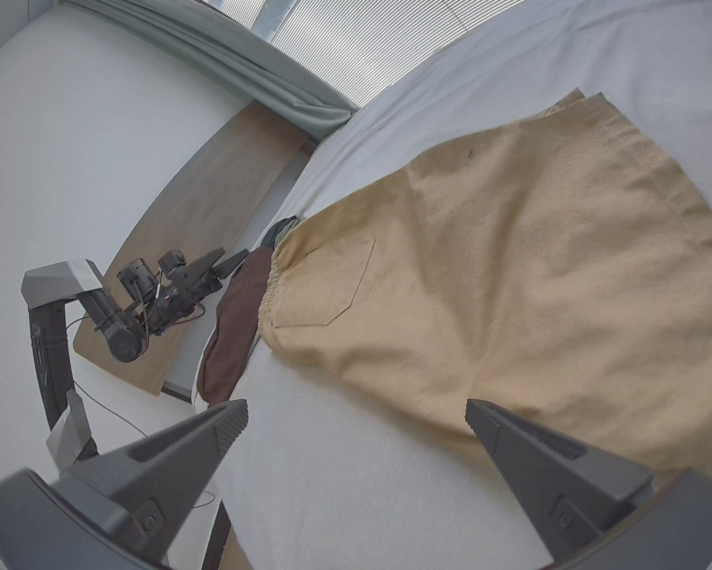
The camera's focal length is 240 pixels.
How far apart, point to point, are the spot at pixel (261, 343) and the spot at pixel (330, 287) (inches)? 9.6 in
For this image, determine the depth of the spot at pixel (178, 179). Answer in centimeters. 84.1 cm
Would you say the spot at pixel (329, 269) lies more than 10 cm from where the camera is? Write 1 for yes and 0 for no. 1
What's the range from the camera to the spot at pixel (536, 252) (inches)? 5.2 in
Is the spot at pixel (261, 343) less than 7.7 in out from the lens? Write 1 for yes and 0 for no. 0
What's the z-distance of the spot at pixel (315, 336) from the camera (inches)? 8.6 in
